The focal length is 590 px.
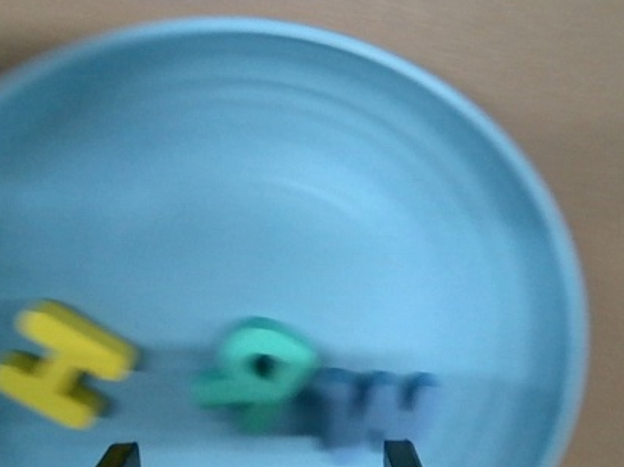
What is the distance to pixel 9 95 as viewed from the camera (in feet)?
0.437

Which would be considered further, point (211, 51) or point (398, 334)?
point (398, 334)

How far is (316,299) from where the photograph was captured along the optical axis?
176 mm

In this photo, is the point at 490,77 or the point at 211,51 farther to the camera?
the point at 490,77

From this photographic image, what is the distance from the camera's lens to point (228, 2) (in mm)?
155

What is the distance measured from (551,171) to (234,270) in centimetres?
9.9

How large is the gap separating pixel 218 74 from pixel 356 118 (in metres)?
0.037

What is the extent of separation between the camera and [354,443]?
0.189 metres

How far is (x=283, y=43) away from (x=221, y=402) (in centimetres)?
10.4

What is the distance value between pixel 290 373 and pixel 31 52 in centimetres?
11.3

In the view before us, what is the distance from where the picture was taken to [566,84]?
0.172 meters

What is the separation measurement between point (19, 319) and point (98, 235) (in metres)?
0.035

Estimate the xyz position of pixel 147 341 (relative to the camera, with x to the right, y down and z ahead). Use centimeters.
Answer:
(-4.9, 3.2, 17.3)

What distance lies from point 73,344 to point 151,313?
0.075ft

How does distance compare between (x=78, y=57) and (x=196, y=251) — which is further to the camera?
(x=196, y=251)

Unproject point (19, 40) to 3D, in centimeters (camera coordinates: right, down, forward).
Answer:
(-7.5, -5.0, 15.1)

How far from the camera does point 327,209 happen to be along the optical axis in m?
0.169

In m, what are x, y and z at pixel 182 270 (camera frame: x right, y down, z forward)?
(-0.037, 0.011, 0.169)

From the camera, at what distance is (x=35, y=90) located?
136 millimetres

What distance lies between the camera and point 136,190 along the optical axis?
0.528 feet

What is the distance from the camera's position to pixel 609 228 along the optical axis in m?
0.186

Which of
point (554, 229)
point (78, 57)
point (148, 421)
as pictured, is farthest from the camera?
point (148, 421)

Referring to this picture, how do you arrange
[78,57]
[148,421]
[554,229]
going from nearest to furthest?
[78,57] → [554,229] → [148,421]
